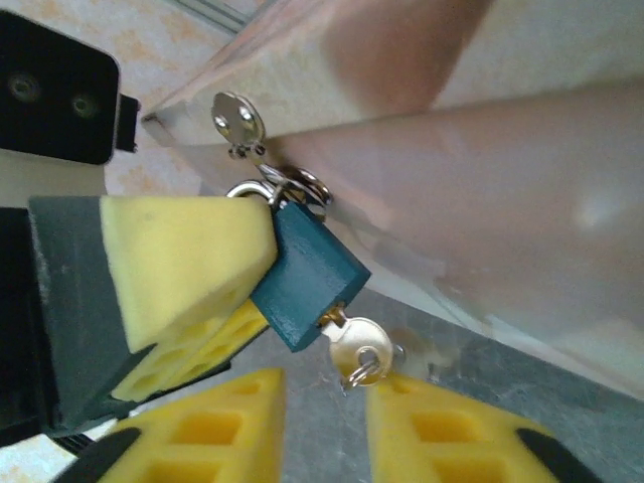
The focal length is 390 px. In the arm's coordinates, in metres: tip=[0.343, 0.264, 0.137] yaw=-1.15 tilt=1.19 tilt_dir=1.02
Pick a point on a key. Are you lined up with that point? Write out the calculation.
Key: at (357, 347)
Spot straight below the gripper: (570, 395)
Gap right in the image ≈ 0.015 m, after correcting for the viewing angle (in raw pixels, the point is left of the landing spot)
Gap up in the image ≈ 0.006 m
Image right, in the arm's axes = (cos(yaw), sin(yaw)) = (cos(-1.15), sin(-1.15)) = (0.408, -0.913)
Image up, in the arm's axes = (-sin(yaw), cos(yaw)) = (0.913, 0.408)
Move = gap right × image right + gap up × image up = 0.015 × (0.408, -0.913) + 0.006 × (0.913, 0.408) = (0.012, -0.011) m
Goal = tip + move = (0.343, 0.264) + (0.012, -0.011) = (0.355, 0.253) m
Length of the move = √(0.012² + (-0.011)²) = 0.016 m
Lined up (within 0.02 m)? 0.016 < 0.02, so yes
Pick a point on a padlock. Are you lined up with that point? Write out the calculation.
Padlock: at (307, 270)
Spot straight below the gripper: (570, 395)
Gap right in the image ≈ 0.013 m, after correcting for the viewing angle (in raw pixels, the point is left of the landing spot)
Gap up in the image ≈ 0.022 m
Image right, in the arm's axes = (cos(yaw), sin(yaw)) = (cos(-1.15), sin(-1.15)) = (0.408, -0.913)
Image up, in the arm's axes = (-sin(yaw), cos(yaw)) = (0.913, 0.408)
Move = gap right × image right + gap up × image up = 0.013 × (0.408, -0.913) + 0.022 × (0.913, 0.408) = (0.025, -0.003) m
Goal = tip + move = (0.343, 0.264) + (0.025, -0.003) = (0.368, 0.261) m
Length of the move = √(0.025² + (-0.003)²) = 0.025 m
Lined up (within 0.02 m)? 0.025 ≥ 0.02, so no
